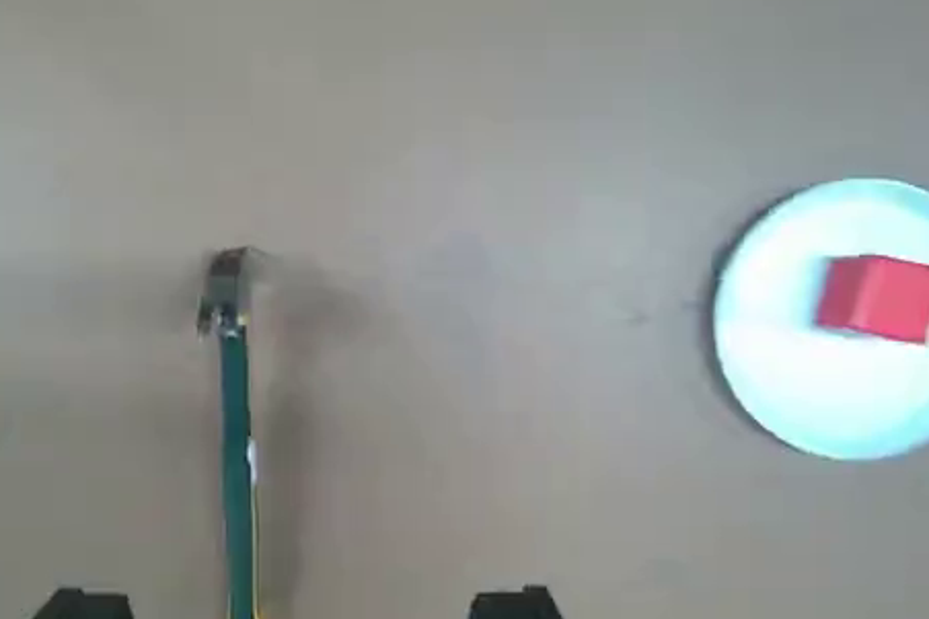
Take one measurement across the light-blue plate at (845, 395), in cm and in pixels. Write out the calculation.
Actual size ~ 18.6 cm
Opposite edges: (860, 179), (860, 457)
Size in the image = 457 - 179 = 278 px
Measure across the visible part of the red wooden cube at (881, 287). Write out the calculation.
Actual size ~ 4.8 cm
Opposite edges: (873, 334), (887, 257)
Size in the image = sqrt((887 - 873)**2 + (334 - 257)**2) = 78 px
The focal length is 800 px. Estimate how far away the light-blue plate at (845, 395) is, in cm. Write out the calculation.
Depth = focal length * actual size / size in the image = 800 * 18.6 / 278 = 53.5 cm
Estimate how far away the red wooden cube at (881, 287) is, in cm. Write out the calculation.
Depth = focal length * actual size / size in the image = 800 * 4.8 / 78 = 49.2 cm
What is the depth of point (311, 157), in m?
0.55
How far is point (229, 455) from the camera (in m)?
0.54
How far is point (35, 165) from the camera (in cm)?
55.8
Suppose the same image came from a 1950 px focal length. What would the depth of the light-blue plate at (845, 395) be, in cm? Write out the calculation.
Depth = focal length * actual size / size in the image = 1950 * 18.6 / 278 = 130.5 cm
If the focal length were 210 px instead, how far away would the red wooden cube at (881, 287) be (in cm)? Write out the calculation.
Depth = focal length * actual size / size in the image = 210 * 4.8 / 78 = 12.9 cm
